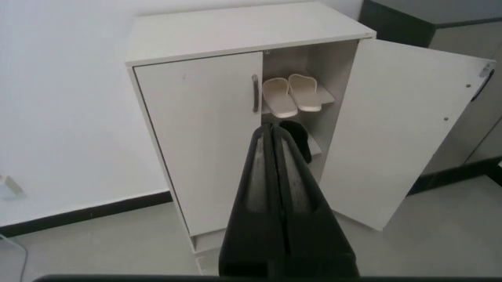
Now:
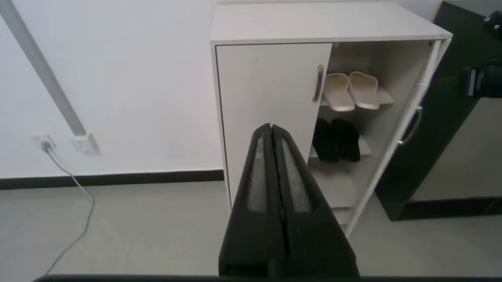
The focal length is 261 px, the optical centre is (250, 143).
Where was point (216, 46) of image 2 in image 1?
[134, 67]
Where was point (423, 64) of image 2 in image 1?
[354, 62]
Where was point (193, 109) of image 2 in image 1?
[130, 132]
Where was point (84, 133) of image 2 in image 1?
[0, 177]
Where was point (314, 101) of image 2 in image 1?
[255, 112]
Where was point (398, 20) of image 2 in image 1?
[325, 21]
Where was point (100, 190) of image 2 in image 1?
[34, 237]
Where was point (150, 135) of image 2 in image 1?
[84, 166]
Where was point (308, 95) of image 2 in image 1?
[247, 107]
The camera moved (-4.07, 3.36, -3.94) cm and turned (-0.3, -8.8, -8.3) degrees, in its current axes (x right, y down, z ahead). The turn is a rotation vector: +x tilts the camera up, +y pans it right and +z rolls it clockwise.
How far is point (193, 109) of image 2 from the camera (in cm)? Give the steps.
Match in image 1: (130, 132)
Lens distortion: small
Corrected for the turn = (130, 132) rotated by (0.3, 8.8, 8.3) degrees = (178, 118)
Shift in x = 178 − 193 = -15 px
Pixels from centre = 178 − 250 = -72 px
Depth = (focal length × move right − pixels from centre × move ahead) / shift = (261 × (-4.07) − (-72) × (-3.94)) / (-15) = (-1062.27 − 283.68) / (-15) = -1345.95 / (-15) = 89.7 cm
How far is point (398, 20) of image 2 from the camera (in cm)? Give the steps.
Match in image 1: (325, 21)
Lens distortion: small
Corrected for the turn = (325, 21) rotated by (0.3, 8.8, 8.3) degrees = (390, 27)
Shift in x = 390 − 398 = -8 px, too small to triangulate
Depth ≈ 56.6 cm
